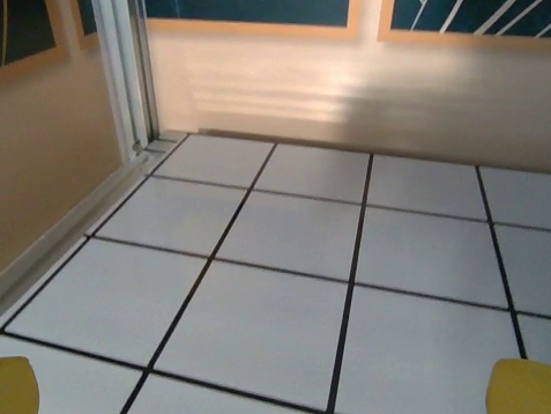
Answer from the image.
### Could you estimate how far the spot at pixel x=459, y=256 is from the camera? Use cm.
About 33.3 cm.

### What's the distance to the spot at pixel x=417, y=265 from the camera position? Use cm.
Approximately 32.4 cm.

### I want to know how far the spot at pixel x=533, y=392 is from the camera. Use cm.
8.2 cm, roughly.

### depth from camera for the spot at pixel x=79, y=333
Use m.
Somewhere near 0.265 m.

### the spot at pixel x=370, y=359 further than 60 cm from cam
No.

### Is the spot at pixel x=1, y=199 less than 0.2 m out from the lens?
No.

